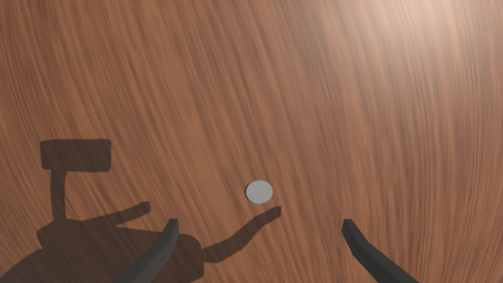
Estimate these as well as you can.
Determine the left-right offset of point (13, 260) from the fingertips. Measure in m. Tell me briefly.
Approximately 0.353 meters left.

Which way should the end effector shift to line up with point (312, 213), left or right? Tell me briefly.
I'd say right.

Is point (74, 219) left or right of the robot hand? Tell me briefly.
Left, that's it.

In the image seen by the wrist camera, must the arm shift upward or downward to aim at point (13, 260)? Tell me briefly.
I'd say down.

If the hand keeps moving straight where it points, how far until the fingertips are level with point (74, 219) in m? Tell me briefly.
That'd be 0.054 meters.

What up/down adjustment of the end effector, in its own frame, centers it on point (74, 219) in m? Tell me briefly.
0.046 meters down relative to the gripper axis.

